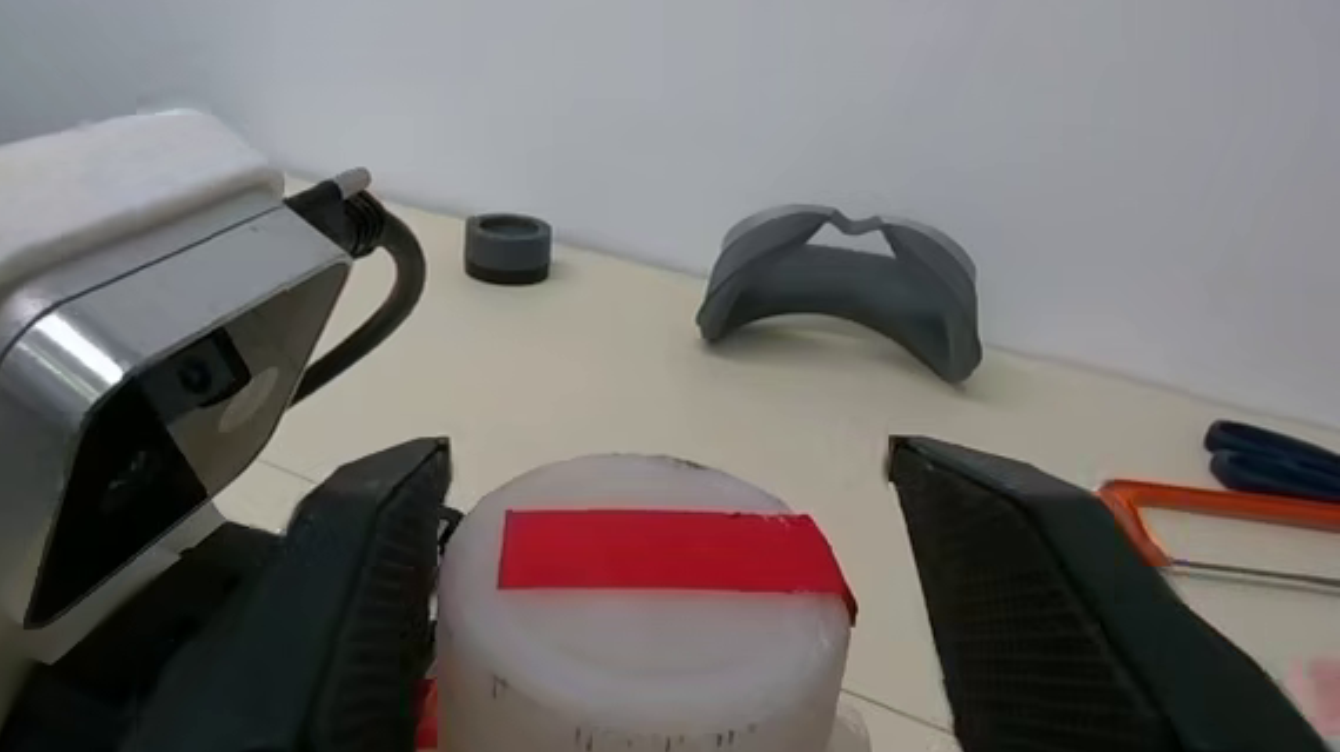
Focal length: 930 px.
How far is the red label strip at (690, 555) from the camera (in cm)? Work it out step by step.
Actual size ≈ 3.4 cm
Edge pixels: (504, 539), (837, 568)
Size in pixels = √((837 − 504)² + (568 − 539)²) = 334 px
Distance from the camera = focal length × actual size / size in pixels = 930 × 3.4 / 334 = 9.5 cm
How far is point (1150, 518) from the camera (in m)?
0.451
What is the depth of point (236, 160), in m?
0.105
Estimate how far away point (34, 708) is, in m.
0.119
